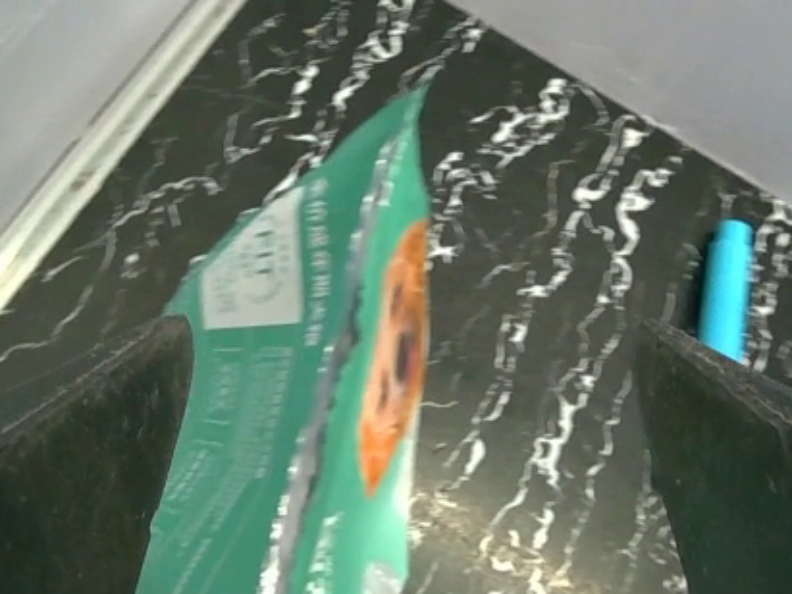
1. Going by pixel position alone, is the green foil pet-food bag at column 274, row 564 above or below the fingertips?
below
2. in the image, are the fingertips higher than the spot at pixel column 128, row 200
no
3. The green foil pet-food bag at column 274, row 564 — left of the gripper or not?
yes
